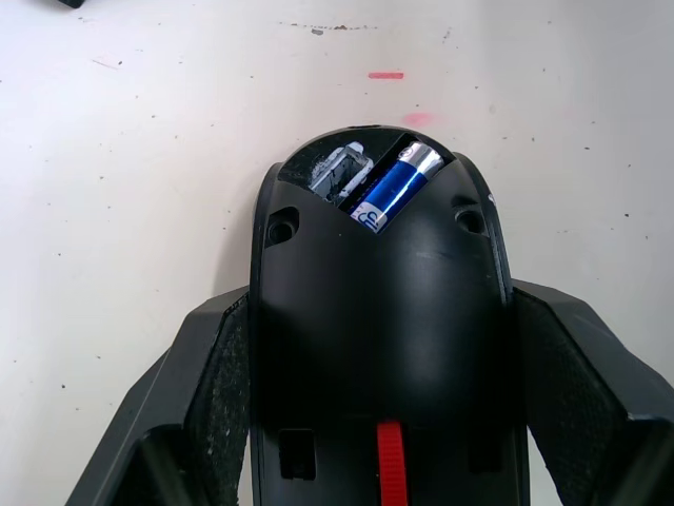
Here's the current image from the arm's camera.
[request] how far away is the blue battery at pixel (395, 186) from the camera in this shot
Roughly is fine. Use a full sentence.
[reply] The range from the camera to the blue battery at pixel (395, 186) is 9cm.
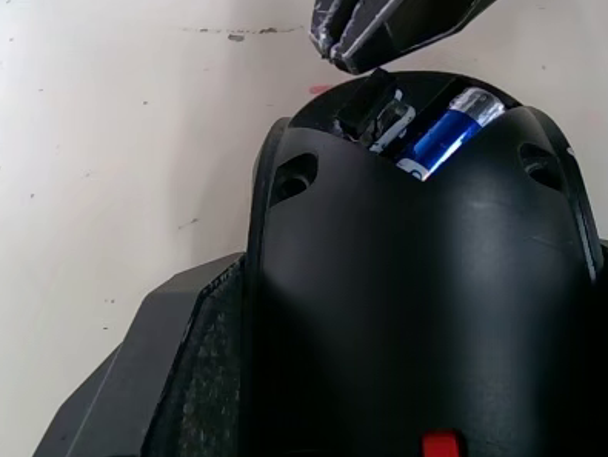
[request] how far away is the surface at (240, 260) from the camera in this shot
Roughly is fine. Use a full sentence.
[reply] The range from the camera to the surface at (240, 260) is 10cm.
